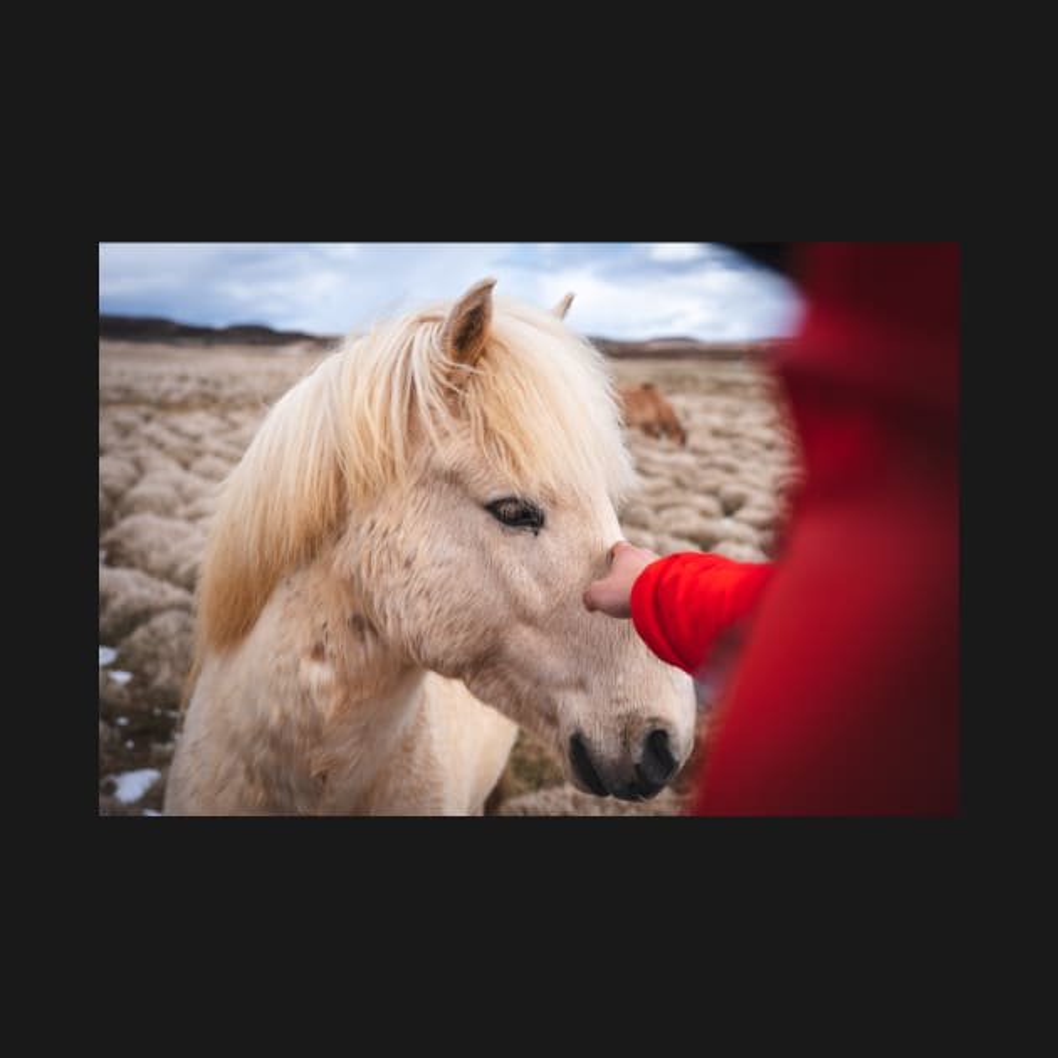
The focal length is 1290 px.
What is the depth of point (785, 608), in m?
0.947
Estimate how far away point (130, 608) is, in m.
1.974
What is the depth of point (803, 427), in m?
0.981
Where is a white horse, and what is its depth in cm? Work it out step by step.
Location: (424, 581)
Edge pixels: (313, 813), (565, 299)
Apparent size = √((565 − 313)² + (813 − 299)²) = 572 px
Real size ≈ 65.0 cm
Distance = focal length × real size ÷ apparent size = 1290 × 65.0 ÷ 572 = 146.6 cm
